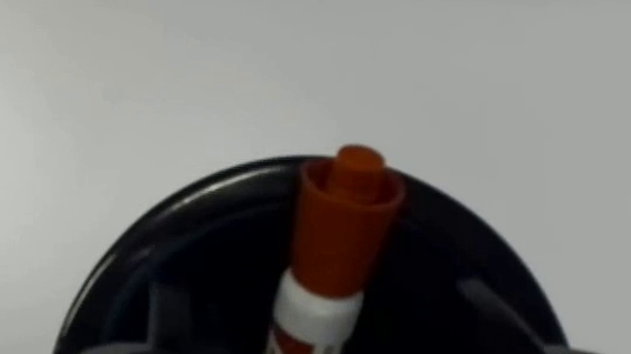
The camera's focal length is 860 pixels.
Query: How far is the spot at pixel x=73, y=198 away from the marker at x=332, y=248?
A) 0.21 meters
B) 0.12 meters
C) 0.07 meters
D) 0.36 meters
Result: B
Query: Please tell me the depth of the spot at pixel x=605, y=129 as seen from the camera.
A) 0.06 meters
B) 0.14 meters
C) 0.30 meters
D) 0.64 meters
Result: C
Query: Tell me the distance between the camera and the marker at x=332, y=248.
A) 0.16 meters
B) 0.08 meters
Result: A
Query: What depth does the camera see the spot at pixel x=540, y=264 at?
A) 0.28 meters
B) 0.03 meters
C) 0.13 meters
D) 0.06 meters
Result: A
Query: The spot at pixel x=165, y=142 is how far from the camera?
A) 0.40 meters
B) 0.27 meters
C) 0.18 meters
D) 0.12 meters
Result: B
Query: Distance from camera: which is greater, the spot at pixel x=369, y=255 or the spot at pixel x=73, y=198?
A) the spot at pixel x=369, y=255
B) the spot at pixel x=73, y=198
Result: B
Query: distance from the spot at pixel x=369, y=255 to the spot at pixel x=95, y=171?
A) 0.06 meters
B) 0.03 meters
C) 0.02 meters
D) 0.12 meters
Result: D
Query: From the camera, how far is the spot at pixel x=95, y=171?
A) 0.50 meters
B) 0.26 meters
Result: B
